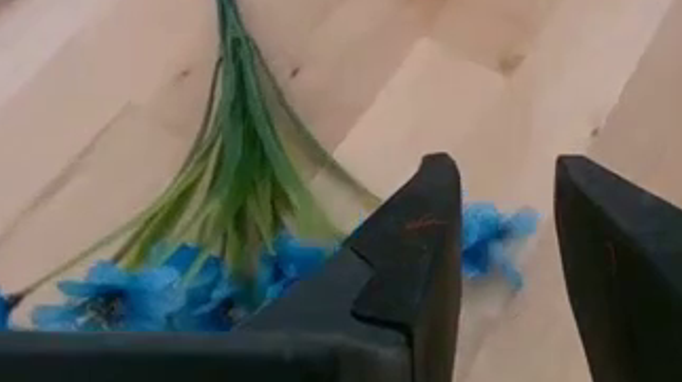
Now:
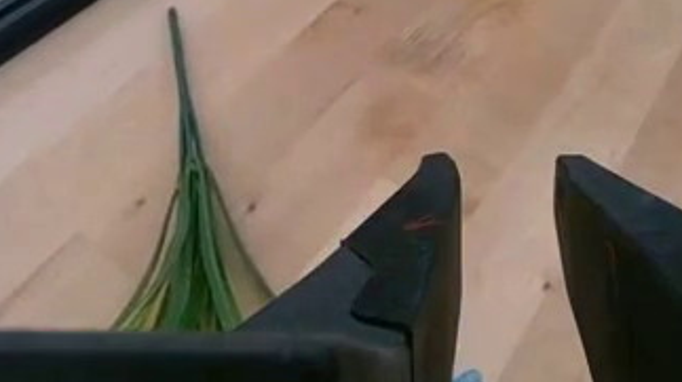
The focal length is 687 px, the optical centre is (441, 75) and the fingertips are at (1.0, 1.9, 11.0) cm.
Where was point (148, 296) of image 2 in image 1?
[202, 152]
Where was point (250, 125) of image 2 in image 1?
out of view
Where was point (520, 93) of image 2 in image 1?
out of view
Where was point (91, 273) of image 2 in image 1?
[146, 139]
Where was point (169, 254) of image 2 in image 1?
[219, 116]
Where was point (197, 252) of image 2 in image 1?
[246, 113]
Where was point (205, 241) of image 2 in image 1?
[254, 104]
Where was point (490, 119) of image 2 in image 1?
out of view
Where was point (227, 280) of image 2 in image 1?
[278, 140]
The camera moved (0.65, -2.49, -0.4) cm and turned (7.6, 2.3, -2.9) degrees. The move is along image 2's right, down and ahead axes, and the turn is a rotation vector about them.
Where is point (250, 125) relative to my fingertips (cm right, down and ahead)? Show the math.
In image 1: out of view, so can't triangulate
Estimated depth ≈ 34.7 cm
Right of the camera = (x − centre x) × depth ÷ focal length = (250 − 441) × 34.7 ÷ 687 = -9.6 cm
Down from the camera = (y − centre y) × depth ÷ focal length = (125 − 75) × 34.7 ÷ 687 = 2.5 cm
Offset = (right, down, depth) − fingertips = (-9.6, 2.5, 34.7) − (1.0, 1.9, 11.0) = (-10.6, 0.6, 23.7) cm
Is that point where the fingertips would close? no
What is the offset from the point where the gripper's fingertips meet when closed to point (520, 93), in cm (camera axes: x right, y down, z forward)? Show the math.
In image 1: out of view, so can't triangulate
Estimated depth ≈ 37.1 cm
Right of the camera = (x − centre x) × depth ÷ focal length = (520 − 441) × 37.1 ÷ 687 = 4.3 cm
Down from the camera = (y − centre y) × depth ÷ focal length = (93 − 75) × 37.1 ÷ 687 = 1.0 cm
Offset = (right, down, depth) − fingertips = (4.3, 1.0, 37.1) − (1.0, 1.9, 11.0) = (3.3, -0.9, 26.1) cm
Is that point where the fingertips would close? no
